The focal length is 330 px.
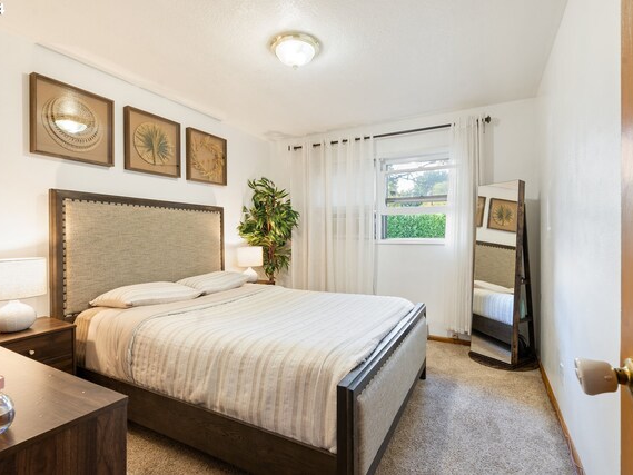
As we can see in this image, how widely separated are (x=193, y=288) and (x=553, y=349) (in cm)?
284

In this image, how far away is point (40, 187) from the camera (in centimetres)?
234

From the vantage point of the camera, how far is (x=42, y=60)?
2347 mm

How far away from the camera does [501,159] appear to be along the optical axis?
3.53 meters

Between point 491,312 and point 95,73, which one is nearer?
point 95,73

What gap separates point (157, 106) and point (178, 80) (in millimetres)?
421

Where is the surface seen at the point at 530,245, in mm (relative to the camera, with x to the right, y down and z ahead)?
(2112, 77, 3336)

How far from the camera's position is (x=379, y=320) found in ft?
7.03

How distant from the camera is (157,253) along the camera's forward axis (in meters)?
3.02

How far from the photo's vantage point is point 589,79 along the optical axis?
5.04 feet

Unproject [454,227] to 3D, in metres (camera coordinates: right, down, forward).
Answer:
(1.49, -0.11, 3.62)

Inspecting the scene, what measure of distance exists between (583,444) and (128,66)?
380cm

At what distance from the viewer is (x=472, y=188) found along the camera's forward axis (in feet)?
11.6

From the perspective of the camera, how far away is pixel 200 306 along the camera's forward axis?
2439 mm

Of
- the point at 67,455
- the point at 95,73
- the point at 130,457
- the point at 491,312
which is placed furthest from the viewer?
the point at 491,312

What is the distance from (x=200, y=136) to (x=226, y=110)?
1.32 feet

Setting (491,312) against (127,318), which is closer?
(127,318)

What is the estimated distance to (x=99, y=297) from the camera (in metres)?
2.43

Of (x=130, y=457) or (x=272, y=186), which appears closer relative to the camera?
(x=130, y=457)

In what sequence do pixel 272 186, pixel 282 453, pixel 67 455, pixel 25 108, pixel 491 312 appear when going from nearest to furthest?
1. pixel 67 455
2. pixel 282 453
3. pixel 25 108
4. pixel 491 312
5. pixel 272 186

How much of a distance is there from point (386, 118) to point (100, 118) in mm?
2888

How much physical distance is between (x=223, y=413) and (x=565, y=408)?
1.98 meters

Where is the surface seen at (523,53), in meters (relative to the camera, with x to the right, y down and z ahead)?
(1.57, -1.39, 2.55)
